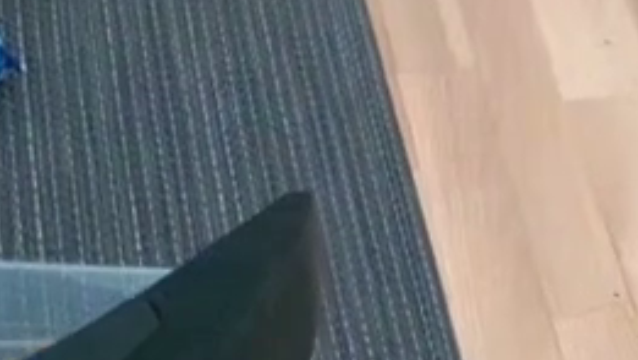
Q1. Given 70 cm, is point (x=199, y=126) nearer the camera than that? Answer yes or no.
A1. yes

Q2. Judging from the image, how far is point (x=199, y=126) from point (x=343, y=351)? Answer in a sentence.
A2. The 3D distance between point (x=199, y=126) and point (x=343, y=351) comes to 11.6 cm.

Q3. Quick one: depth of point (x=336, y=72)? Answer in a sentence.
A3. Seen from the camera, point (x=336, y=72) lies at a depth of 38.6 cm.

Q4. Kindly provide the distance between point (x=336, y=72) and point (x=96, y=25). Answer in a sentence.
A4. A string stretched from point (x=336, y=72) to point (x=96, y=25) would measure 11.1 cm.

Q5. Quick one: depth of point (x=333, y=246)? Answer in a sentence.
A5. The camera sees point (x=333, y=246) at a depth of 35.6 cm.

